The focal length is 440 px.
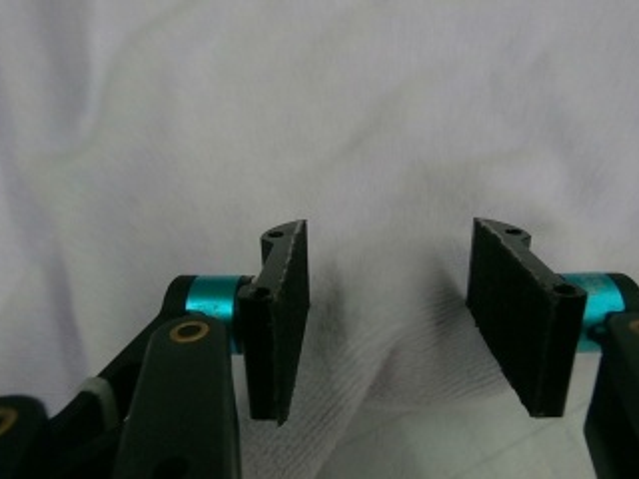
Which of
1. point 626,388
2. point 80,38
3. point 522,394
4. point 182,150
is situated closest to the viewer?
point 626,388

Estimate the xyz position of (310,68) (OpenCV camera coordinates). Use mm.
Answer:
(-3, -70, 179)

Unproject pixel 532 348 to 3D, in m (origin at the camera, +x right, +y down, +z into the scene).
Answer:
(0.038, 0.020, 0.076)

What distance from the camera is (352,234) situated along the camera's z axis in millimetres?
139

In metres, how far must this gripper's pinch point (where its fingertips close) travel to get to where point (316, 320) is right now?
0.023

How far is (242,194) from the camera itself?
0.157m

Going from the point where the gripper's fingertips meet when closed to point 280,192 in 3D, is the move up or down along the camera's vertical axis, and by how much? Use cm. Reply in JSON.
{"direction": "up", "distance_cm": 2.3}

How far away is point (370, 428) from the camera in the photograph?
0.102m

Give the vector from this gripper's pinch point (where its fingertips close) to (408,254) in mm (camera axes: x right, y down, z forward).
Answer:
(12, -2, 23)

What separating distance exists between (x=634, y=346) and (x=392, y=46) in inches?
5.98

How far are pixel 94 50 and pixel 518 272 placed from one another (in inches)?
7.63

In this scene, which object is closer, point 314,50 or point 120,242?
point 120,242

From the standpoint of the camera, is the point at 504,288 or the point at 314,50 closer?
the point at 504,288

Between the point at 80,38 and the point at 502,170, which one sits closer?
the point at 502,170

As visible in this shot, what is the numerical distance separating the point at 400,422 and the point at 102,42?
0.194 meters

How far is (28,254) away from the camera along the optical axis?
0.495 ft

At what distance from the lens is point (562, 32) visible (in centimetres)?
17.4

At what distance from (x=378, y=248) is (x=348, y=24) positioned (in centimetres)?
10.6

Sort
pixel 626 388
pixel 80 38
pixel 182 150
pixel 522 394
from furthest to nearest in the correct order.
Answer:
pixel 80 38 → pixel 182 150 → pixel 522 394 → pixel 626 388

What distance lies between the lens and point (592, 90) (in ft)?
0.527

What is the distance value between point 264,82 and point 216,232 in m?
0.070

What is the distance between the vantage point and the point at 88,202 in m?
0.157

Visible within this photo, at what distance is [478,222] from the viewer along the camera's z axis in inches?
4.30

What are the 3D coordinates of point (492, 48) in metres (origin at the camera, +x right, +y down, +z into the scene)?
(0.072, -0.079, 0.175)

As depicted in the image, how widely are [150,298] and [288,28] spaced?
0.420 ft

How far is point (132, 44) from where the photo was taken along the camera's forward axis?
190mm

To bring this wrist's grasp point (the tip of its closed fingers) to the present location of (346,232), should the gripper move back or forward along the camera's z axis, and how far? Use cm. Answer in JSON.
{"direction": "forward", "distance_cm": 2.9}
